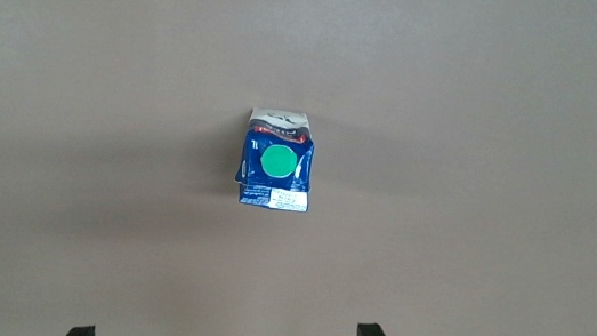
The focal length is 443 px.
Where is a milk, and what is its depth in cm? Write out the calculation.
Pixel: (275, 164)
Edge pixels: (241, 155), (311, 163)
Apparent size = sqrt((311 - 241)^2 + (163 - 155)^2) = 70 px
Real size: about 7.2 cm
Depth = focal length * real size / apparent size = 443 * 7.2 / 70 = 45.6 cm
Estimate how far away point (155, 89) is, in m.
0.622
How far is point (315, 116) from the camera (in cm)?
62.6
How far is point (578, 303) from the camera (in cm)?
68.3
